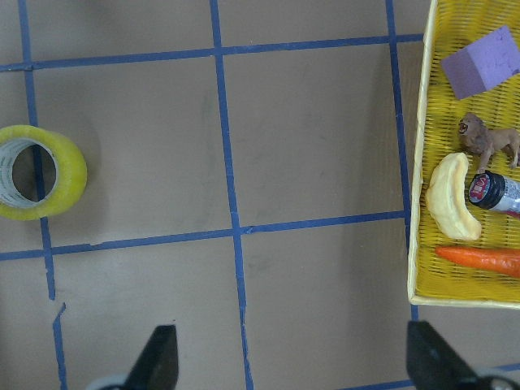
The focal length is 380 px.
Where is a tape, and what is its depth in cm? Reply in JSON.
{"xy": [19, 137], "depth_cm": 43.6}
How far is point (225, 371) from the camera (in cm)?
50.9
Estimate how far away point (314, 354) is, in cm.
51.7
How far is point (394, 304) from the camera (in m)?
0.523
